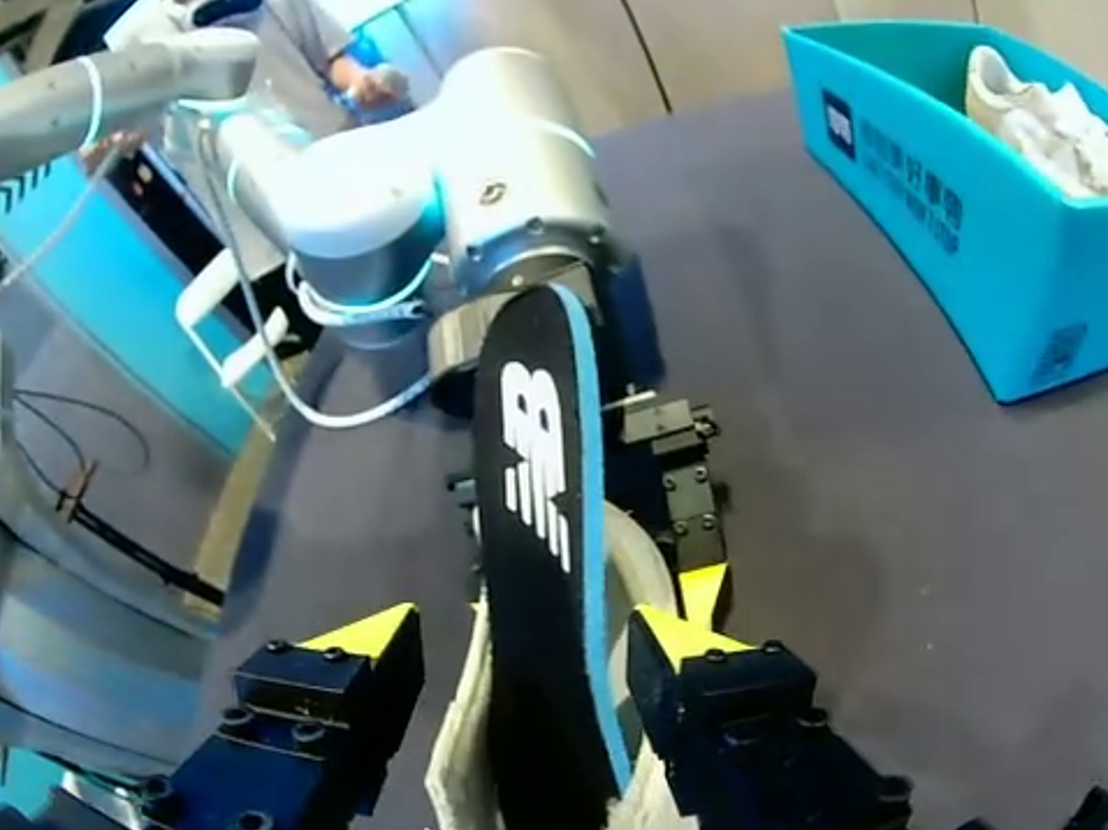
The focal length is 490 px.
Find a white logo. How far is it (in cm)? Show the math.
Pixel: (531, 404)
Edges: (527, 368), (539, 537)
Apparent size = sqrt((539 - 527)^2 + (537 - 368)^2) = 169 px
True size ≈ 4.9 cm
Depth = focal length * true size / apparent size = 490 * 4.9 / 169 = 14.2 cm
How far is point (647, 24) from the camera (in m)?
1.134
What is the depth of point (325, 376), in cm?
54.0
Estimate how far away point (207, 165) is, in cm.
39.6
